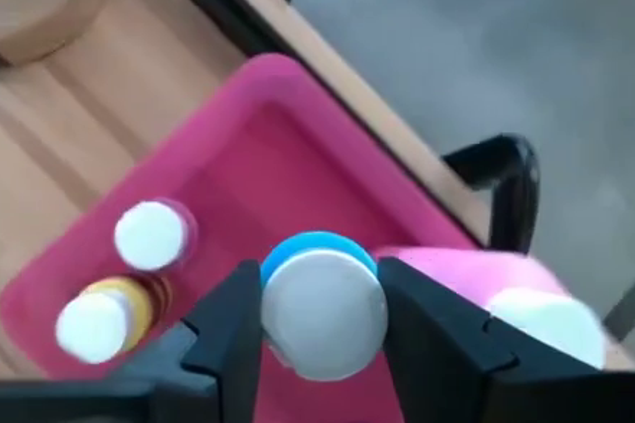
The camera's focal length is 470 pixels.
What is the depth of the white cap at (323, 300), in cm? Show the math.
Actual size ≈ 2.7 cm
Endpoints: (323, 249), (323, 380)
Size in pixels = 380 - 249 = 131 px
Depth = focal length · actual size / size in pixels = 470 · 2.7 / 131 = 9.7 cm
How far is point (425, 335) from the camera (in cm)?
7.5
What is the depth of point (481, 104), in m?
1.232
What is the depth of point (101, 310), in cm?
18.1
